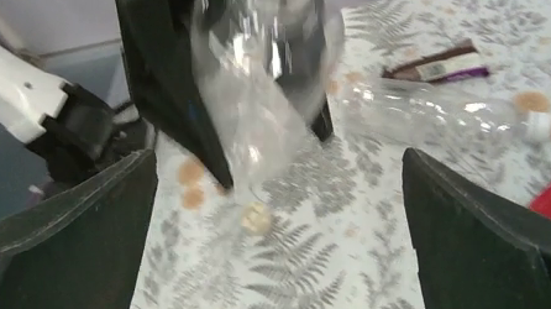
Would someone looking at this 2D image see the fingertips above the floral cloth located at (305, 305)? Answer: yes
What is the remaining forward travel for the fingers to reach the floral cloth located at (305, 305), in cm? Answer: 6.2
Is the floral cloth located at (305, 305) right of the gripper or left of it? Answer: right
